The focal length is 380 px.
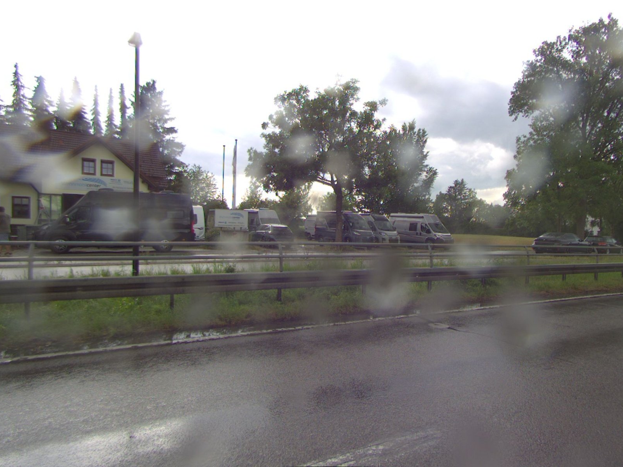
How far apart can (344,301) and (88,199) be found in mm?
14124

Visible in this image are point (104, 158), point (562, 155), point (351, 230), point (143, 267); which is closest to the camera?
point (143, 267)

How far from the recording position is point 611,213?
4562cm

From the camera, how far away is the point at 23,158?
89.7 ft

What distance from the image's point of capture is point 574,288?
10821 mm

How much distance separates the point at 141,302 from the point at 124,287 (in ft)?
3.13

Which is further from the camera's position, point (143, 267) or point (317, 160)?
point (317, 160)

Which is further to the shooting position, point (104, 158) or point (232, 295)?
point (104, 158)

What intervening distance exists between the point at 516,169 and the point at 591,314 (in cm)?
4086

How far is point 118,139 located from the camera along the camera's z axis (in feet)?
109

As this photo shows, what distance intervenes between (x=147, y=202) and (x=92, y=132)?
19.2 m

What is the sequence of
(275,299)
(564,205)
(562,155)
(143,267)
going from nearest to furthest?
(275,299)
(143,267)
(564,205)
(562,155)

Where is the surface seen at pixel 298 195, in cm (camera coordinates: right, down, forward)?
(-203, -559, 5957)

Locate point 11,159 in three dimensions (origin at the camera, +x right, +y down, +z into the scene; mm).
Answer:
(-20042, -4761, 26798)

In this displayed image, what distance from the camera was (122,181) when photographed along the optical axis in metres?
29.3

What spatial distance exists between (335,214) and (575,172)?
35492 millimetres

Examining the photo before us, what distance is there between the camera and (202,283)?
21.9 ft

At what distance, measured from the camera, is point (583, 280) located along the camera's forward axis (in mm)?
12168

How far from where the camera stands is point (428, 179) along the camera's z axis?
41.0m

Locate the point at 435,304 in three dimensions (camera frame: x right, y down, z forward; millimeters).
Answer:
(2805, 1538, 8516)

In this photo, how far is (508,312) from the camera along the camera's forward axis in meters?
10.1

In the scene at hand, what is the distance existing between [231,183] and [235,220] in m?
2.48

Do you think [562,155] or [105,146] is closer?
[105,146]
